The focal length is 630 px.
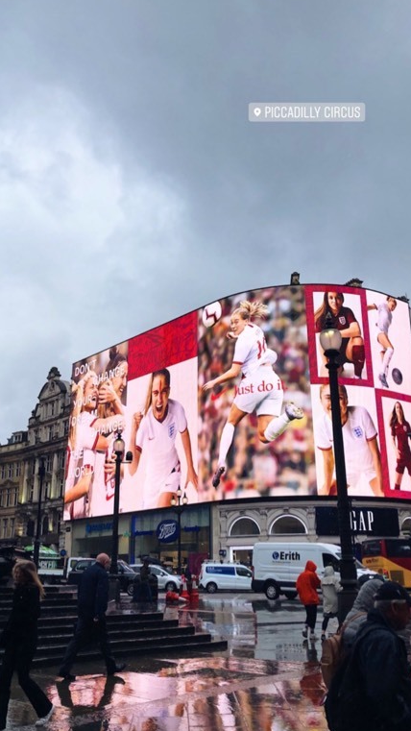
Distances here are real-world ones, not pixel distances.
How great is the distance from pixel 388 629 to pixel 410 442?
5634cm

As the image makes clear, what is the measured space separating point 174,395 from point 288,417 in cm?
1390

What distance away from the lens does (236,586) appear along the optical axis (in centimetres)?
3783

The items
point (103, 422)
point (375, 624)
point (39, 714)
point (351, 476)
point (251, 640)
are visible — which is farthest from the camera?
point (103, 422)

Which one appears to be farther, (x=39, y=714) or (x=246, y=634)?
(x=246, y=634)

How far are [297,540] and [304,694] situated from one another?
147 ft

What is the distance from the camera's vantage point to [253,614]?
72.2ft

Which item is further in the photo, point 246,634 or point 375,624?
point 246,634

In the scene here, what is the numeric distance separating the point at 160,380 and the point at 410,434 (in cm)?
3676

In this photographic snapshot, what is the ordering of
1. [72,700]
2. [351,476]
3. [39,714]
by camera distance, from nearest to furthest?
[39,714]
[72,700]
[351,476]

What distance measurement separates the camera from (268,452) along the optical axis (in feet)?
171

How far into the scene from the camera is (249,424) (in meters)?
53.2

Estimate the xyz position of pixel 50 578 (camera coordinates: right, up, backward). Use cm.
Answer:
(-612, -842, -2499)

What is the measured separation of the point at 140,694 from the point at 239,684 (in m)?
1.47

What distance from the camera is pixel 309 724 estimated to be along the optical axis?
21.1ft

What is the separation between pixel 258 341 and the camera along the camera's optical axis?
55.0 meters

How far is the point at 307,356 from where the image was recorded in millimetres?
53467

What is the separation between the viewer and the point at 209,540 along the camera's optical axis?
55651 mm

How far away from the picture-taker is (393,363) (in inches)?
2221

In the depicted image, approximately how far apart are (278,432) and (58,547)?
37.6m

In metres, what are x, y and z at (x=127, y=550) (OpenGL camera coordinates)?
(-8.02, -18.99, -64.85)

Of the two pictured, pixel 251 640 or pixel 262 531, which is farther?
pixel 262 531

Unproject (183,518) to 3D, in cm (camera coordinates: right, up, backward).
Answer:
(-200, -1412, -5849)
